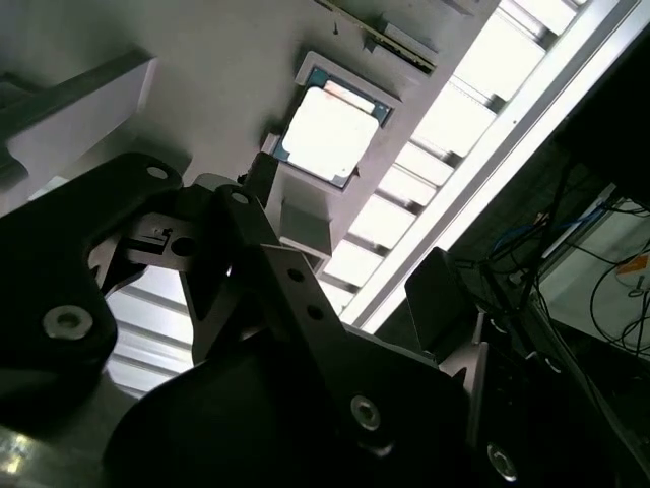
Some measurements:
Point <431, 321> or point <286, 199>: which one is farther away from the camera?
point <286, 199>

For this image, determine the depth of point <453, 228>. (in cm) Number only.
28.0

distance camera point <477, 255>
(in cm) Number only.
135.0

